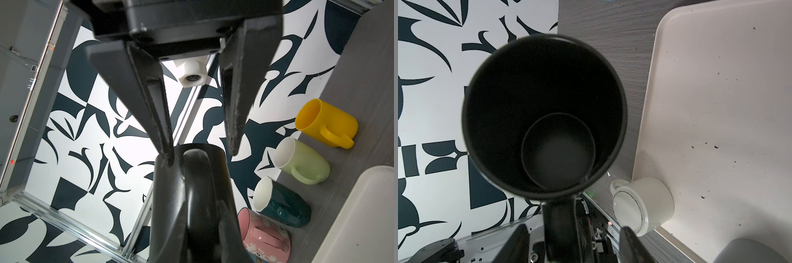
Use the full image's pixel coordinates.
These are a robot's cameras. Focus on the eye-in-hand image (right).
The lateral correction needed for the white mug at pixel (642, 207) is to the right.
The remaining forward travel before the fingers are even with the white mug at pixel (642, 207) is 17.4 cm.
